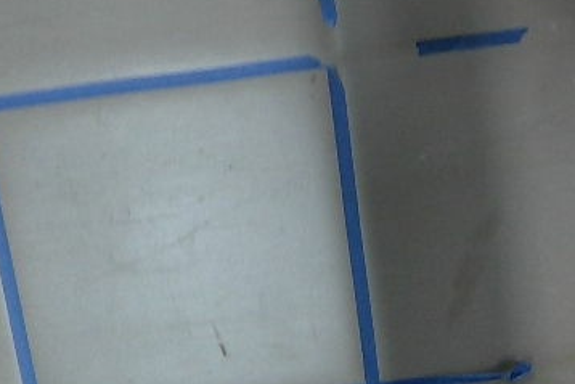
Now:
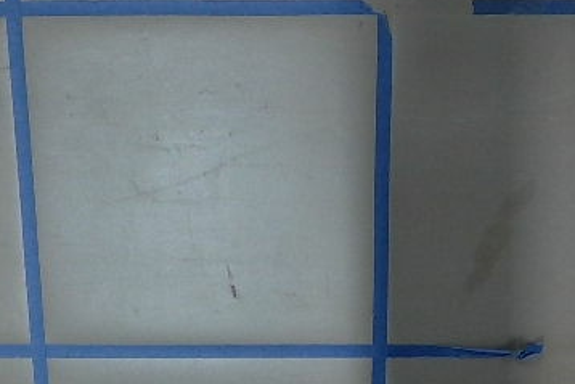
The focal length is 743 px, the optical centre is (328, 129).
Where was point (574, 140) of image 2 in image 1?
[533, 163]
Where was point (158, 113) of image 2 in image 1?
[126, 188]
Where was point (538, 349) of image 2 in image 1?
[527, 368]
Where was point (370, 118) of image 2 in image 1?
[333, 166]
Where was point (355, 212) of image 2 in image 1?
[331, 259]
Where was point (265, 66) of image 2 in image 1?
[225, 130]
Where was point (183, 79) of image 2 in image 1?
[147, 153]
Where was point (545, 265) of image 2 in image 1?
[522, 287]
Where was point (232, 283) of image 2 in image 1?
[220, 343]
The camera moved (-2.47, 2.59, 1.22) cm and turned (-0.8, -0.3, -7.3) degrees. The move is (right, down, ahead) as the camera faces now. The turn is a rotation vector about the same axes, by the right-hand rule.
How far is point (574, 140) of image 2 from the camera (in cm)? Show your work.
Same point in image 1: (533, 163)
Lens distortion: small
With the camera's turn undone = (533, 163) rotated by (0.8, 0.3, 7.3) degrees = (532, 179)
Parallax in x = 532 − 574 = -42 px
Pixels from centre = 532 − 328 = 204 px
Depth = (focal length × move right − pixels from centre × move ahead) / parallax = (743 × (-2.47) − 204 × 1.22) / (-42) = (-1835.21 − 248.88) / (-42) = -2084.09 / (-42) = 49.6 cm
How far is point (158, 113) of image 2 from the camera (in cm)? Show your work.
Same point in image 1: (126, 188)
Lens distortion: small
With the camera's turn undone = (126, 188) rotated by (0.8, 0.3, 7.3) degrees = (125, 152)
Parallax in y = 152 − 113 = 39 px
Pixels from centre = 152 − 129 = 23 px
Depth = (focal length × move down − pixels from centre × move ahead) / parallax = (743 × 2.59 − 23 × 1.22) / 39 = (1924.37 − 28.06) / 39 = 1896.31 / 39 = 48.6 cm
